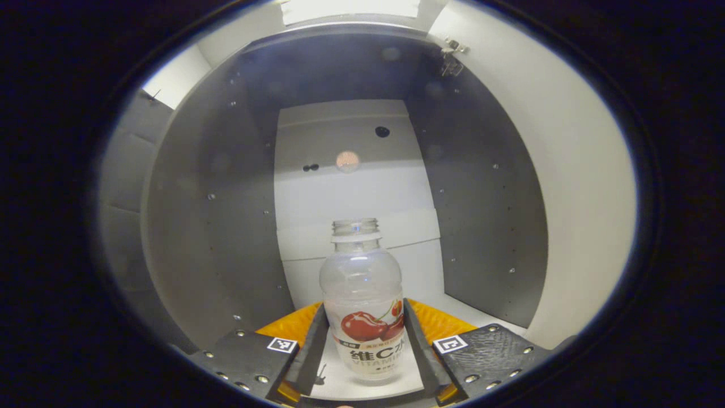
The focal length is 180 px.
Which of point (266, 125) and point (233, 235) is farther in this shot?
point (266, 125)

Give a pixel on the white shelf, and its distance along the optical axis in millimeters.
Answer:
[453, 309], 316 millimeters

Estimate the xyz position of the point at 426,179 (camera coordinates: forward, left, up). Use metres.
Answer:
(0.454, -0.172, 0.083)

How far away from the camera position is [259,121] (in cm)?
31.7

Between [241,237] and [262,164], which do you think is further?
[262,164]

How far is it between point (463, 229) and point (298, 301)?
43.2 cm

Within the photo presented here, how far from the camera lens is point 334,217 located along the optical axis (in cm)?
41.4

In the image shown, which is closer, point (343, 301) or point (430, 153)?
point (343, 301)

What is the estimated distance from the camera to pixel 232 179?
231 mm

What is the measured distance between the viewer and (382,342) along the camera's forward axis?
101 mm

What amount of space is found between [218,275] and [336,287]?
6.90 inches

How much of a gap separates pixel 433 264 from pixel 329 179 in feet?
1.175

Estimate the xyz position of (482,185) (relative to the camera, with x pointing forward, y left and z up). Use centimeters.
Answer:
(25.9, -20.7, 4.1)

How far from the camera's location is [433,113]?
0.353 m

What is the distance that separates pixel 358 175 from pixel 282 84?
0.343m

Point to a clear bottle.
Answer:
(362, 294)

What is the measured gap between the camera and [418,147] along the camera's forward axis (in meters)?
0.462

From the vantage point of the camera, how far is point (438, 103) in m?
0.317

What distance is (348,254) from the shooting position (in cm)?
12.0
